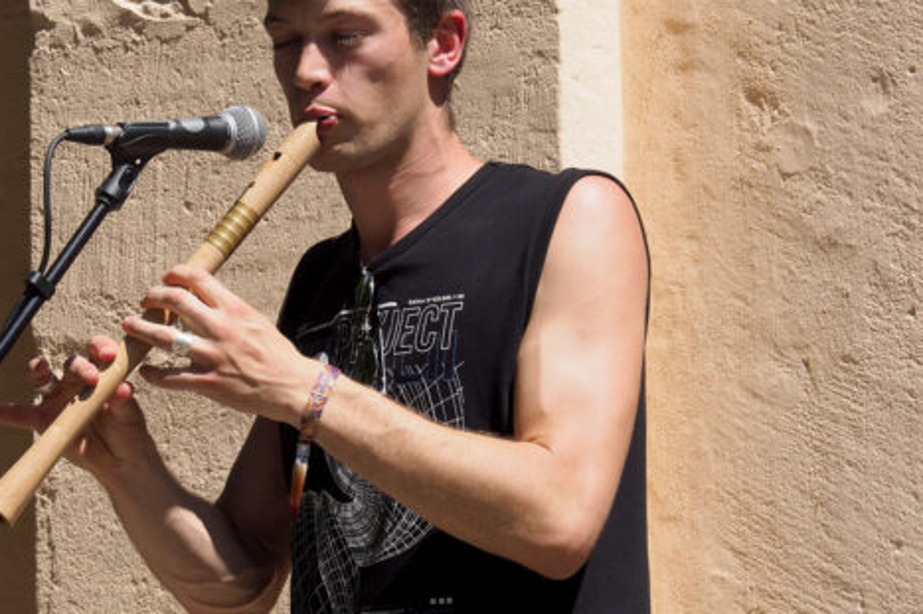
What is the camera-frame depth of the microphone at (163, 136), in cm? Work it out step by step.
Edge pixels: (62, 133), (267, 132)
Actual size parallel to the image plane ≈ 27.1 cm
Size in the image = √((267 - 62)² + (133 - 132)²) = 205 px
Focal length ≈ 3350 px
Distance from the camera = focal length × actual size / size in the image = 3350 × 27.1 / 205 = 442.9 cm
